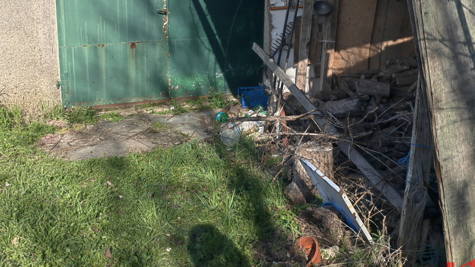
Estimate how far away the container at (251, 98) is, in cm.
629.0
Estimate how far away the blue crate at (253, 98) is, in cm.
629.0
